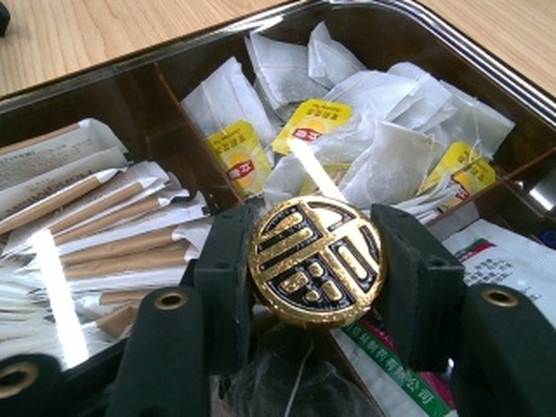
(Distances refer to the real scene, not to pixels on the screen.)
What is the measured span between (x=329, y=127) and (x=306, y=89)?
1.30 inches

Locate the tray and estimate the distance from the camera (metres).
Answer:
(518, 96), 0.158 metres

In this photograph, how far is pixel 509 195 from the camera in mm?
167

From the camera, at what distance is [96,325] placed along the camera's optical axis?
4.34 inches

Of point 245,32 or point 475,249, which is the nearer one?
point 475,249

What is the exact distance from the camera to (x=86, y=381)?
0.061 meters

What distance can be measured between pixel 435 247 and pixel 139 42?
0.852ft

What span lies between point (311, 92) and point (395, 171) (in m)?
0.059

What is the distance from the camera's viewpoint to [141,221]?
0.146m

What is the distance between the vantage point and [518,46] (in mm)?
270

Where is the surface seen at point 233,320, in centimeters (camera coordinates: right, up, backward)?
(-0.9, -2.2, -7.3)

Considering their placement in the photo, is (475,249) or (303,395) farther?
(475,249)

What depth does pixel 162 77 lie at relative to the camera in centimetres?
16.9

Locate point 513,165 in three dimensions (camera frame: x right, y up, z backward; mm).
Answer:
(107, 19, -171)

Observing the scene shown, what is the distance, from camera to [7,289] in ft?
0.402

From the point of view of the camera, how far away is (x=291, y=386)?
0.101 meters

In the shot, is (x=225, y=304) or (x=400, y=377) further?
(x=400, y=377)

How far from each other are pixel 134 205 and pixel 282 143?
0.067 metres

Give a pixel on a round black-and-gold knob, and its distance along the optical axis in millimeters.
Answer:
[317, 264], 87 millimeters
